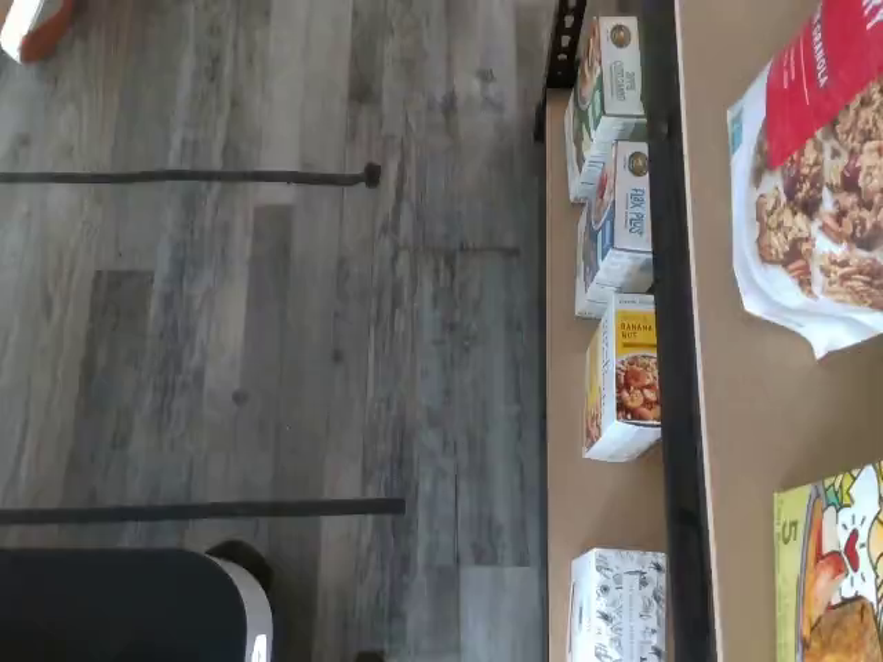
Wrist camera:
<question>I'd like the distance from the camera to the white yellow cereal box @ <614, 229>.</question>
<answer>~77.1 cm</answer>
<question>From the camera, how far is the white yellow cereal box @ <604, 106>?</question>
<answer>~82.1 cm</answer>
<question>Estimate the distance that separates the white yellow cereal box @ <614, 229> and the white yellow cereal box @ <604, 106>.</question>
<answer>~13.7 cm</answer>
